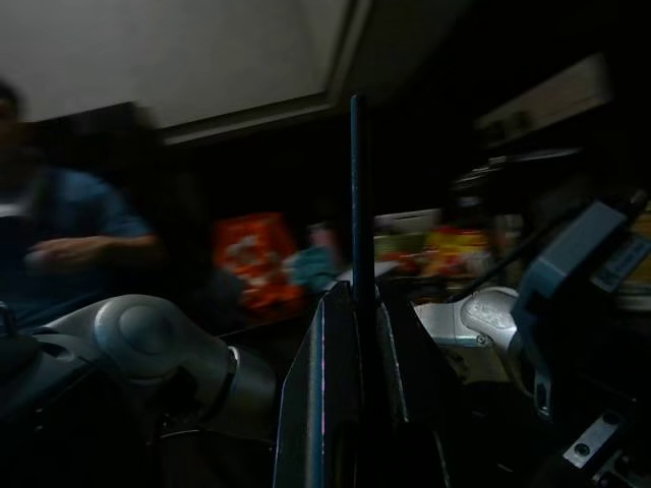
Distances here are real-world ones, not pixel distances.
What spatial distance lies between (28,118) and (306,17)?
0.68 meters

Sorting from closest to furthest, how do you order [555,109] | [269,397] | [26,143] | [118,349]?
1. [118,349]
2. [269,397]
3. [555,109]
4. [26,143]

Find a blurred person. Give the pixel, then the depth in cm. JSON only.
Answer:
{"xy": [52, 245], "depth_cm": 84.7}

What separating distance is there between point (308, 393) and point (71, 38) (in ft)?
3.72

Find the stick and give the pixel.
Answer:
(357, 203)

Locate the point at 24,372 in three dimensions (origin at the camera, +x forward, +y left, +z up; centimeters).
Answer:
(22.5, 16.5, -7.5)

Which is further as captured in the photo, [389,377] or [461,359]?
[461,359]

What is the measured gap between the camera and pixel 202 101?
0.98 m

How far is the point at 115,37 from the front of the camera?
93.7 cm

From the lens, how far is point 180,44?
95.6 cm

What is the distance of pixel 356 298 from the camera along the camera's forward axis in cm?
9.0

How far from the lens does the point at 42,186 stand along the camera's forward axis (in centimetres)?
91.8

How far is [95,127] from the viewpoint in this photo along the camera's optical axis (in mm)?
926

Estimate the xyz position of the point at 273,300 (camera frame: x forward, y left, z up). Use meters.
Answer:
(1.103, 0.144, -0.171)

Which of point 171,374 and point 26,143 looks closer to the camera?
point 171,374

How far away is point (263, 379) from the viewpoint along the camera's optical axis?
0.33m

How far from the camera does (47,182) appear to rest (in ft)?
3.04

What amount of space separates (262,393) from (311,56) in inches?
35.12

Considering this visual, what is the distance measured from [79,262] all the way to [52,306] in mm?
208
